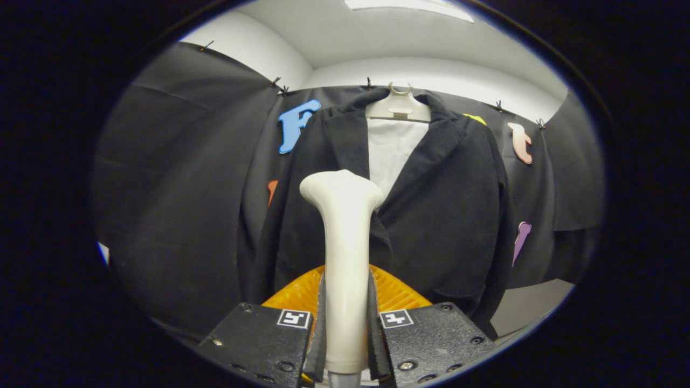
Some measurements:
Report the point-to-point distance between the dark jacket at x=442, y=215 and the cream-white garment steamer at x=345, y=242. 0.165 m
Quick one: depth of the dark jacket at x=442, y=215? 0.218 m
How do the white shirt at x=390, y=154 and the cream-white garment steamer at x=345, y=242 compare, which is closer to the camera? The cream-white garment steamer
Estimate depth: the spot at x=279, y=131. 0.911 m
